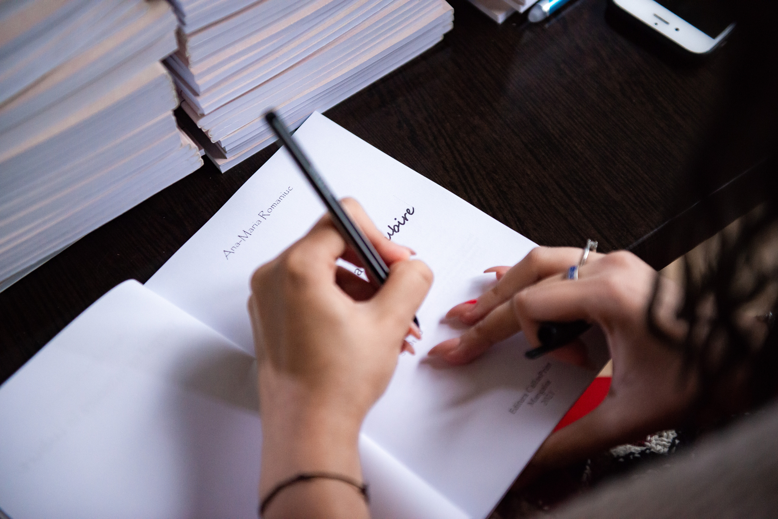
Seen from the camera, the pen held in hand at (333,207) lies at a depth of 14 inches.
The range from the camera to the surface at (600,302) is 15 inches.
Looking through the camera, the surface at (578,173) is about 18 inches away.
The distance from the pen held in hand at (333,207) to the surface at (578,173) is 8 inches.
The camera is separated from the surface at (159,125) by 16 inches.
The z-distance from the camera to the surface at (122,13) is 14 inches.
